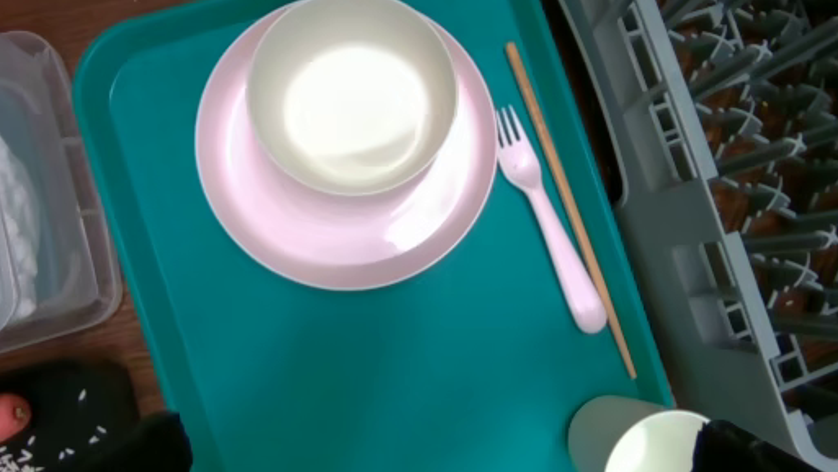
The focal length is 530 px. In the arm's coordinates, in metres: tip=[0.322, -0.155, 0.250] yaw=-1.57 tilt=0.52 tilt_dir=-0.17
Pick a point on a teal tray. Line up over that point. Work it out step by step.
Teal tray: at (378, 404)
Going straight down, the gripper lands at: (403, 327)
Gap right in the image ≈ -0.016 m
Gap up in the image ≈ -0.049 m
Image right, in the arm's axes = (cos(yaw), sin(yaw)) = (cos(-1.57), sin(-1.57)) = (0.001, -1.000)
Image up, in the arm's axes = (-sin(yaw), cos(yaw)) = (1.000, 0.001)
Move = gap right × image right + gap up × image up = -0.016 × (0.001, -1.000) + (-0.049) × (1.000, 0.001) = (-0.049, 0.016) m
New position = tip + move = (0.322, -0.155) + (-0.049, 0.016) = (0.273, -0.139) m
Length of the move = √((-0.049)² + 0.016²) = 0.052 m
Already lined up (within 0.02 m)? 0.052 ≥ 0.02, so no
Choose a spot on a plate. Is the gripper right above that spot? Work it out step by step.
Plate: at (340, 242)
Going straight down, the gripper lands at: (403, 327)
Gap right in the image ≈ -0.041 m
Gap up in the image ≈ 0.055 m
Image right, in the arm's axes = (cos(yaw), sin(yaw)) = (cos(-1.57), sin(-1.57)) = (0.001, -1.000)
Image up, in the arm's axes = (-sin(yaw), cos(yaw)) = (1.000, 0.001)
Move = gap right × image right + gap up × image up = -0.041 × (0.001, -1.000) + 0.055 × (1.000, 0.001) = (0.055, 0.041) m
New position = tip + move = (0.322, -0.155) + (0.055, 0.041) = (0.377, -0.114) m
Length of the move = √(0.055² + 0.041²) = 0.069 m
Lined up (within 0.02 m)? 0.069 ≥ 0.02, so no
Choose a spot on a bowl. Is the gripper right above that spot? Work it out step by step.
Bowl: at (352, 97)
Going straight down, the gripper lands at: (403, 327)
Gap right in the image ≈ -0.035 m
Gap up in the image ≈ 0.149 m
Image right, in the arm's axes = (cos(yaw), sin(yaw)) = (cos(-1.57), sin(-1.57)) = (0.001, -1.000)
Image up, in the arm's axes = (-sin(yaw), cos(yaw)) = (1.000, 0.001)
Move = gap right × image right + gap up × image up = -0.035 × (0.001, -1.000) + 0.149 × (1.000, 0.001) = (0.149, 0.035) m
New position = tip + move = (0.322, -0.155) + (0.149, 0.035) = (0.471, -0.120) m
Length of the move = √(0.149² + 0.035²) = 0.153 m
Lined up (within 0.02 m)? 0.153 ≥ 0.02, so no
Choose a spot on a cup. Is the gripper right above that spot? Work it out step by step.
Cup: at (631, 438)
Going straight down, the gripper lands at: (403, 327)
Gap right in the image ≈ 0.115 m
Gap up in the image ≈ -0.050 m
Image right, in the arm's axes = (cos(yaw), sin(yaw)) = (cos(-1.57), sin(-1.57)) = (0.001, -1.000)
Image up, in the arm's axes = (-sin(yaw), cos(yaw)) = (1.000, 0.001)
Move = gap right × image right + gap up × image up = 0.115 × (0.001, -1.000) + (-0.050) × (1.000, 0.001) = (-0.050, -0.115) m
New position = tip + move = (0.322, -0.155) + (-0.050, -0.115) = (0.272, -0.270) m
Length of the move = √((-0.050)² + (-0.115)²) = 0.125 m
Lined up (within 0.02 m)? 0.125 ≥ 0.02, so no
